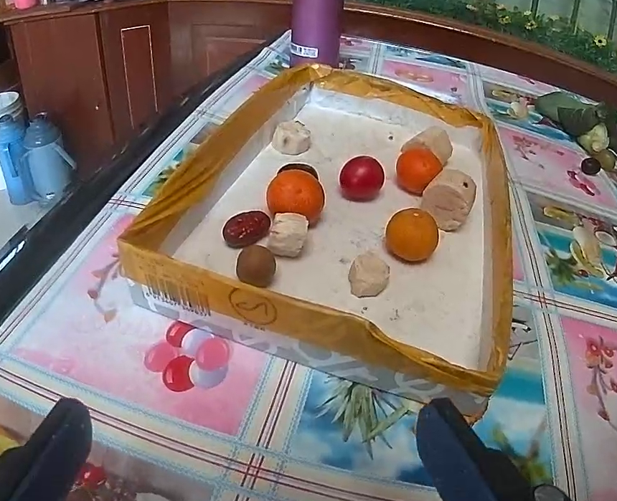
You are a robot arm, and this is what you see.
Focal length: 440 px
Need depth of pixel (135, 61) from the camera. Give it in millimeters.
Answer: About 1349 millimeters.
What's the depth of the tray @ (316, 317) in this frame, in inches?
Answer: About 6.8 inches.
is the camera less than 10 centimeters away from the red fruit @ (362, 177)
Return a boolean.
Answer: False
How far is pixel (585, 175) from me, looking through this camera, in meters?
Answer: About 0.415 meters.
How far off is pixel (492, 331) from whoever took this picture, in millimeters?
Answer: About 207 millimeters.
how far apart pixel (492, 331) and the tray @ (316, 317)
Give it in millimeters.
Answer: About 97 millimeters.
